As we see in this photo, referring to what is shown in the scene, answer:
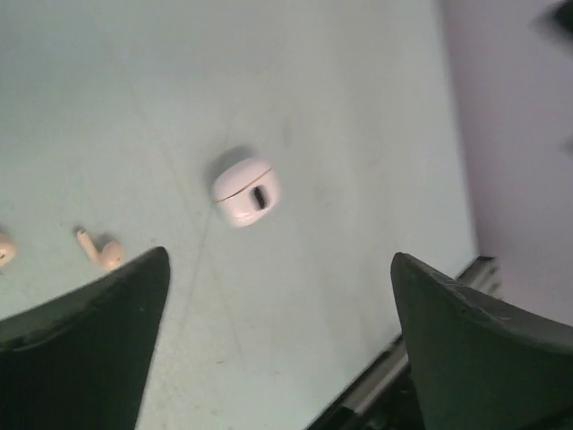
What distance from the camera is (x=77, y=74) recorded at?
9.12 inches

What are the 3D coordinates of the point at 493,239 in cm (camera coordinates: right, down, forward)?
(33.6, 4.0, 62.3)

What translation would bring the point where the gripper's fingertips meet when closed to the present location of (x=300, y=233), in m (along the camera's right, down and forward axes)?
(0.016, -0.001, 0.206)

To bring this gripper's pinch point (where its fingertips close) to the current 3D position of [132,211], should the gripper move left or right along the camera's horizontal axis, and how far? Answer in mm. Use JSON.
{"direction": "left", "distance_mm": 99}

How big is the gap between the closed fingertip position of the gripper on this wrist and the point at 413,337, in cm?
5.6

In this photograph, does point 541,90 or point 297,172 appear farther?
point 541,90

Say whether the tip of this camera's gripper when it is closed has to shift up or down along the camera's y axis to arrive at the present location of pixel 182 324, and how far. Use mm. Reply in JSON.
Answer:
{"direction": "down", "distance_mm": 62}

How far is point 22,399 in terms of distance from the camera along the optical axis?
6.5cm

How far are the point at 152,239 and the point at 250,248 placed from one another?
0.08 meters

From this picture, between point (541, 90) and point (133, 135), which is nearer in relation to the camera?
point (133, 135)

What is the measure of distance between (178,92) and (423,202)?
1.127ft

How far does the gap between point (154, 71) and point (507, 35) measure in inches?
18.62

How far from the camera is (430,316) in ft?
0.35

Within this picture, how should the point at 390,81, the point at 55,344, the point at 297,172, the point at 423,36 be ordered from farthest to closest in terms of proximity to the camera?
the point at 423,36
the point at 390,81
the point at 297,172
the point at 55,344

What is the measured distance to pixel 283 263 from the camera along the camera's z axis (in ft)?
1.12

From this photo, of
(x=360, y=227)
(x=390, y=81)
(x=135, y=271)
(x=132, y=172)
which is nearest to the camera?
(x=135, y=271)

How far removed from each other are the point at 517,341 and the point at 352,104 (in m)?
0.36

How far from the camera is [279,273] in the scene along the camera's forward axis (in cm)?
33.9

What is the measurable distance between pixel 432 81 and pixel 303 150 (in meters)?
0.26

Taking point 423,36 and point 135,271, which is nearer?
point 135,271

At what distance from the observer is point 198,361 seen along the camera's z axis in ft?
0.94

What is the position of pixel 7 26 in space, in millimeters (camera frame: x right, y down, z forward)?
(-154, -104, 209)

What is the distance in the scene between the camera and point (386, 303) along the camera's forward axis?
44.4 centimetres

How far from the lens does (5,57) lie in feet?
0.68

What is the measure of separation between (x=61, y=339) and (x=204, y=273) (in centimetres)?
21.6

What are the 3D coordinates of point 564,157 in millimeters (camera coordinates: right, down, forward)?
(371, -77, 510)

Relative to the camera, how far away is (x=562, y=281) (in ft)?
1.87
